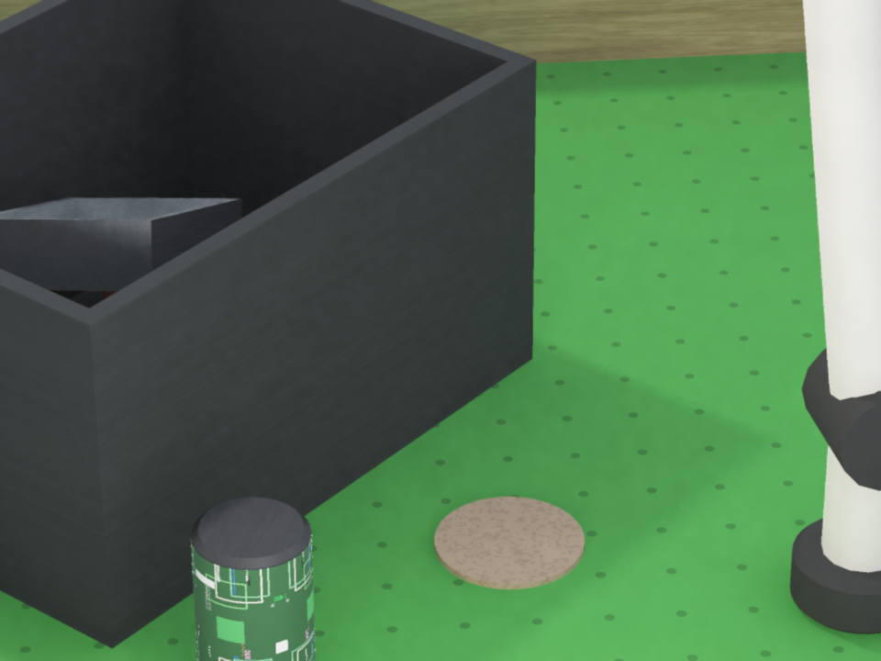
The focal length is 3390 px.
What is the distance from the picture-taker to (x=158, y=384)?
75.28 inches

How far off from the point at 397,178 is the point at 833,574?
1.150 feet

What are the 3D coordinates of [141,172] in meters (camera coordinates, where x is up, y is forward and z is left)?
(0.107, 2.302, 0.203)

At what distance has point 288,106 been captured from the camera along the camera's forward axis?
225.5cm

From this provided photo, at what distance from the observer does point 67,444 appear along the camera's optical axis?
190.5 cm

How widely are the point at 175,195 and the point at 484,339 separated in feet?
0.95

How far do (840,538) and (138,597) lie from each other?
0.41 m

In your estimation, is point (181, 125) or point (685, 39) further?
point (685, 39)

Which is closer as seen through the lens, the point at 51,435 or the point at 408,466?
the point at 51,435

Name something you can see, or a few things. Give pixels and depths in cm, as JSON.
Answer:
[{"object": "coaster", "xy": [509, 543], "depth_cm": 204.2}]

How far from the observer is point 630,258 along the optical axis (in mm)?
2335

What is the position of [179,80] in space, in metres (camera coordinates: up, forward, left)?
(0.170, 2.302, 0.177)

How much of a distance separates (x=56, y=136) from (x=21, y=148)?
1.27 inches

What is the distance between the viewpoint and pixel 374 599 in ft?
6.57

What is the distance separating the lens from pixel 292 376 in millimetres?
2014

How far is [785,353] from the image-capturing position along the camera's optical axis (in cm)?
223.0

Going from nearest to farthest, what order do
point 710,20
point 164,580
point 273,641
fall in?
1. point 273,641
2. point 164,580
3. point 710,20

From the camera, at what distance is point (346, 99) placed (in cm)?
221.6
